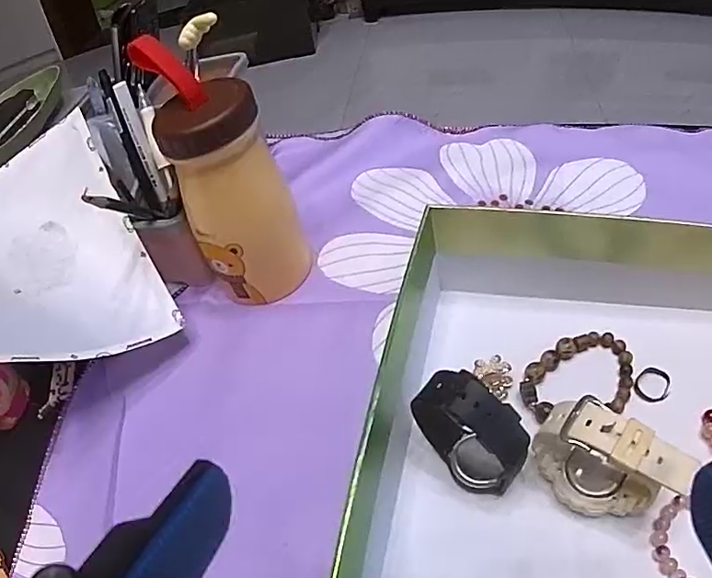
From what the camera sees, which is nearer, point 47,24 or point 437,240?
point 437,240

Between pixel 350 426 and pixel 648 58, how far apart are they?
150.1 cm

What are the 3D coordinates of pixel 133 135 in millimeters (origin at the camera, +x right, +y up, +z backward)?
(-161, 107, -371)

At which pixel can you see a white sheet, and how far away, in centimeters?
(45, 263), 35.2 centimeters

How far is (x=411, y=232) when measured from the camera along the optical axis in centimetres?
39.7

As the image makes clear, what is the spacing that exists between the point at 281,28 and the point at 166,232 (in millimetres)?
1404

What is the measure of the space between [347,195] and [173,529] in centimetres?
37.0

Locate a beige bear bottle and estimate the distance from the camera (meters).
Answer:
[234,198], 0.325 meters

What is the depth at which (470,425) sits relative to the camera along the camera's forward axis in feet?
0.747

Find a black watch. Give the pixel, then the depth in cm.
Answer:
(470, 428), 22.8 cm

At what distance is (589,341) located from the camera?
0.303 meters

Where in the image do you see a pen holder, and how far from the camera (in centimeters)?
(175,252), 37.7 centimeters

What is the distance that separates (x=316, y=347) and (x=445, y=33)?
149.1 centimetres

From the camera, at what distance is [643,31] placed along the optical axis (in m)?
1.436

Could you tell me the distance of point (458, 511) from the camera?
263 mm

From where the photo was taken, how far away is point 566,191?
1.308 ft

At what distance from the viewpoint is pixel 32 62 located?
222.5 cm

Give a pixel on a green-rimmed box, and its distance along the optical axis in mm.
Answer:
(417,276), 288 mm

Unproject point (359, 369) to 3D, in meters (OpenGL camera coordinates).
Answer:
(0.001, -0.047, -0.332)

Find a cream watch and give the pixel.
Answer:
(602, 456)

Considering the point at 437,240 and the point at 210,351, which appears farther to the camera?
the point at 210,351

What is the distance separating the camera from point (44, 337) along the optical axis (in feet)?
0.997

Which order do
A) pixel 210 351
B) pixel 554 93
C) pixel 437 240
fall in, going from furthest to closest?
pixel 554 93
pixel 210 351
pixel 437 240
